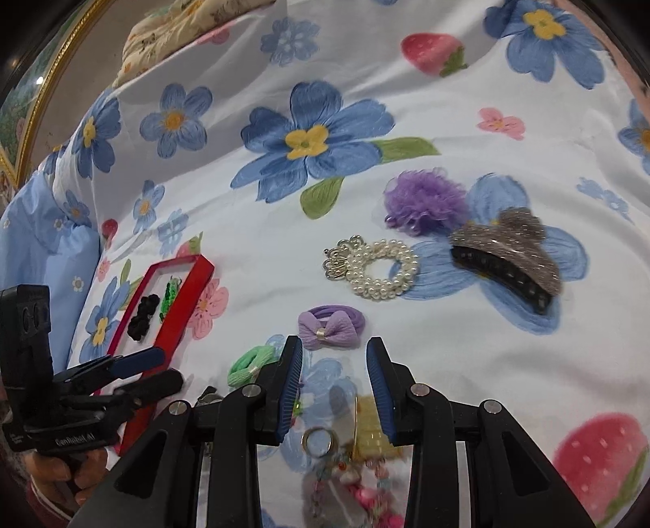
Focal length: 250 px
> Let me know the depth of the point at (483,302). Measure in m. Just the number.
0.149
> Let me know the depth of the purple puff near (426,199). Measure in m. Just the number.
0.197
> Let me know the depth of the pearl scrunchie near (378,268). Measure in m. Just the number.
0.202
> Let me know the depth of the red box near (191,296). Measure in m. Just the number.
0.275
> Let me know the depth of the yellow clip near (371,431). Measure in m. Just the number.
0.118
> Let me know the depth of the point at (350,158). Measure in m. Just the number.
0.313
